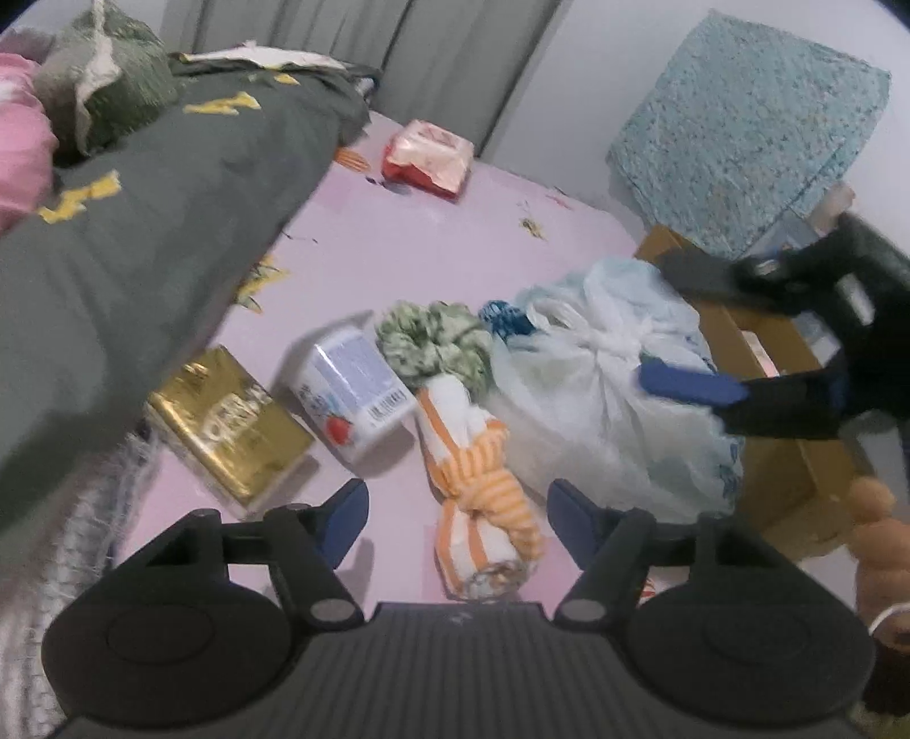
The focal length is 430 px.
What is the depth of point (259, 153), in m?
0.307
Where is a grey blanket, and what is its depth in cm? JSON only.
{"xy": [158, 227], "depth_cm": 20.5}
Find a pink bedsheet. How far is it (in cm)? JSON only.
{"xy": [431, 239], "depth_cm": 43.0}
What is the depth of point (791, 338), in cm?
48.5
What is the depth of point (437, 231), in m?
0.447
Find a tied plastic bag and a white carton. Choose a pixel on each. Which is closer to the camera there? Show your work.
Tied plastic bag: at (603, 398), depth: about 25.0 cm
White carton: at (355, 391), depth: about 20.4 cm
Compare the depths: 20.4 < 25.0
Closer to the camera: white carton
